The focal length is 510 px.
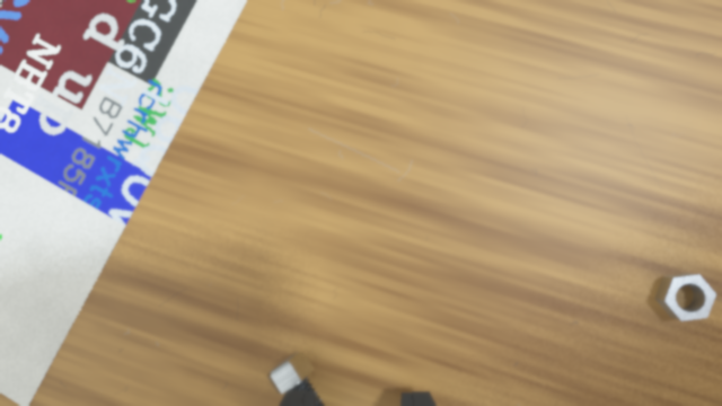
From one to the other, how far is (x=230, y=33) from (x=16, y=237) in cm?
7.8

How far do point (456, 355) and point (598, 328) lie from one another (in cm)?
3.4

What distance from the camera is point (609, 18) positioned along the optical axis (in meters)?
0.124

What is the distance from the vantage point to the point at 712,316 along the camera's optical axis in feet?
0.390

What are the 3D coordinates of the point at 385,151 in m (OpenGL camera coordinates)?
(0.006, 0.013, -0.127)

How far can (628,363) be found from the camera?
0.120 meters

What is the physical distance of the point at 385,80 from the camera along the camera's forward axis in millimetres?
128

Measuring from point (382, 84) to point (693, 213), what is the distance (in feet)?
0.263

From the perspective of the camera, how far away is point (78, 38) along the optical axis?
0.446ft

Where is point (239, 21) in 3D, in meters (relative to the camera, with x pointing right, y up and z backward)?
(-0.032, 0.047, -0.132)

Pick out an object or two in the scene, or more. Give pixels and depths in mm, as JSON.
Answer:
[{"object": "nut", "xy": [697, 303], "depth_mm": 117}]

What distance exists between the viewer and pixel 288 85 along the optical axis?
0.130 meters

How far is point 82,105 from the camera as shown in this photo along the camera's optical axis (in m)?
0.135

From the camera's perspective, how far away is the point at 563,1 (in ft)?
0.411
